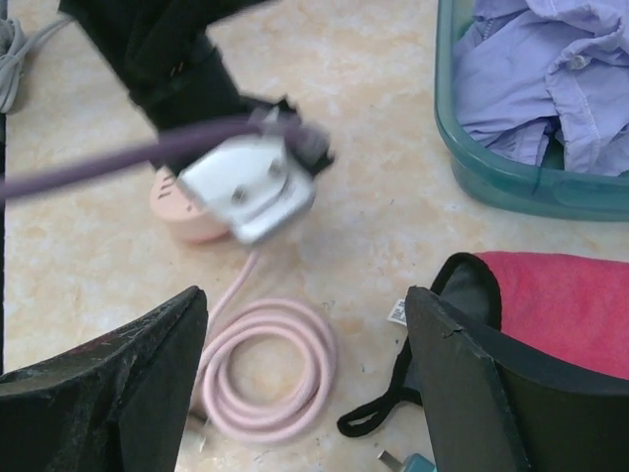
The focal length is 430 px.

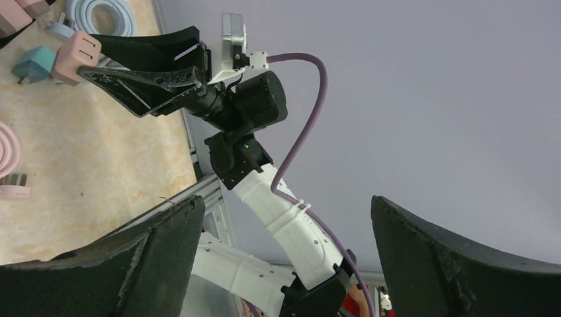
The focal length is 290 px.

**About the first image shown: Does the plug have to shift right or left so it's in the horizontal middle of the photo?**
right

